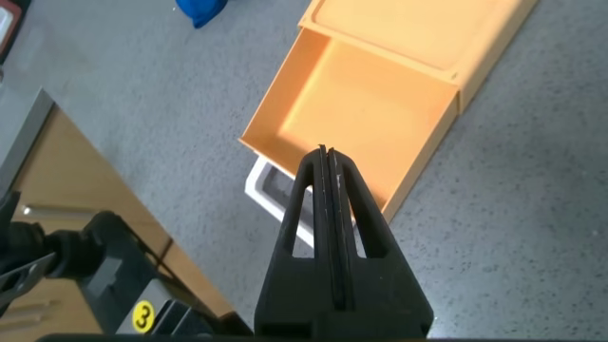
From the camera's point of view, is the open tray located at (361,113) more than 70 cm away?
no
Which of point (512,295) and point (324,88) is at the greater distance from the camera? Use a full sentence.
Comparing point (324,88) and point (512,295), the more distant object is point (324,88).
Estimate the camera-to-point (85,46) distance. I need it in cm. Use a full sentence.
Seen from the camera, point (85,46) lies at a depth of 75.2 cm.
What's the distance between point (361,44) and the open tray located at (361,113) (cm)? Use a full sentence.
The Euclidean distance from point (361,44) to the open tray located at (361,113) measures 8.7 cm.
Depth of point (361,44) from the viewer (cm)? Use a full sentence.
The range from the camera to point (361,44) is 31.0 cm.
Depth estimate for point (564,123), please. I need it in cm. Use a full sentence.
Point (564,123) appears at a camera distance of 28.3 cm.
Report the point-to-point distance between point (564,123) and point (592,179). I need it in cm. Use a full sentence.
The real-world distance between point (564,123) and point (592,179) is approximately 5.5 cm.
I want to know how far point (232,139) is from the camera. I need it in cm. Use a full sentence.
In camera coordinates, point (232,139) has a depth of 47.0 cm.
